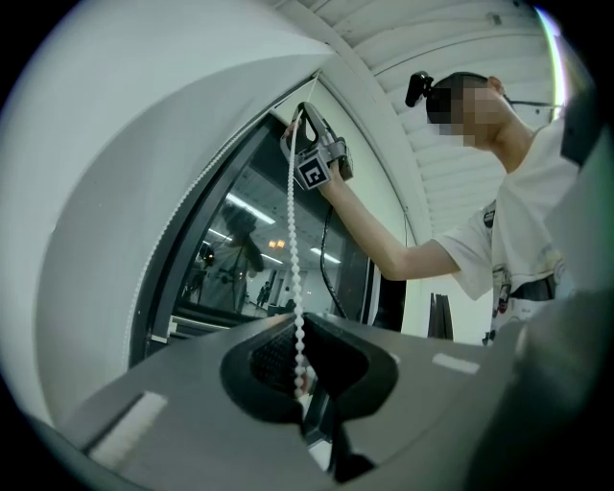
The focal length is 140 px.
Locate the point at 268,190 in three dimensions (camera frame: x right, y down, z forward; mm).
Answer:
(-98, -137, 347)

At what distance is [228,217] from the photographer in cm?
28.0

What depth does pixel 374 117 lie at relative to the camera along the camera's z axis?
878 mm

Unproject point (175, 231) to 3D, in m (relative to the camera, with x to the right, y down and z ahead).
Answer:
(-0.226, -0.022, 0.197)

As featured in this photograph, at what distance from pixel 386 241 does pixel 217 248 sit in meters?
0.35

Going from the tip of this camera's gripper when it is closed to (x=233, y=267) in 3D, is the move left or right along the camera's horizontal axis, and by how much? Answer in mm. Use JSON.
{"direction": "left", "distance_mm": 159}

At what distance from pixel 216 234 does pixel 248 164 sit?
0.629 feet

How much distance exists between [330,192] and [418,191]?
1.86 m

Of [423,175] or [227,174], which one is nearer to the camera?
[227,174]

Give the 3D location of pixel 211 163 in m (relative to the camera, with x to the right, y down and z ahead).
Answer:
(-0.198, -0.169, 0.246)

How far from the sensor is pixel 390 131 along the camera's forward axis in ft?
3.16

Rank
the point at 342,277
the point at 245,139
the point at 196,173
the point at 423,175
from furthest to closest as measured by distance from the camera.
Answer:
the point at 423,175 → the point at 342,277 → the point at 245,139 → the point at 196,173

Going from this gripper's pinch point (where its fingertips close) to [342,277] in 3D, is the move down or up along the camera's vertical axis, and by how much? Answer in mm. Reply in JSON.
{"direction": "down", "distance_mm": 82}

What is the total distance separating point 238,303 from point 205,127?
1.314 ft

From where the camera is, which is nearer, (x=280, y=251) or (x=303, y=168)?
(x=303, y=168)

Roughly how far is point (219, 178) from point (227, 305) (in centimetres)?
26.6

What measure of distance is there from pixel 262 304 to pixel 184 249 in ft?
0.65

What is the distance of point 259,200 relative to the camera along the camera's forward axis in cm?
33.0

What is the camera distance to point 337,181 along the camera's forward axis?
0.29m

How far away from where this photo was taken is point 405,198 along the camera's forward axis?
149.1cm

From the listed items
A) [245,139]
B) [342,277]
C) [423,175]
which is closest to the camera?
[245,139]

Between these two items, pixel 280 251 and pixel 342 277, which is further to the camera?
pixel 342 277

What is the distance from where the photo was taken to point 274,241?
1.133 feet

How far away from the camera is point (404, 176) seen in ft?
4.25

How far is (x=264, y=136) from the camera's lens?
1.167 feet

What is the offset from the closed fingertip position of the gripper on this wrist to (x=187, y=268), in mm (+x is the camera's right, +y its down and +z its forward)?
(-223, -11, 106)

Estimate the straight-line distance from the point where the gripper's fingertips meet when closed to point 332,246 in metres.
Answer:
0.44
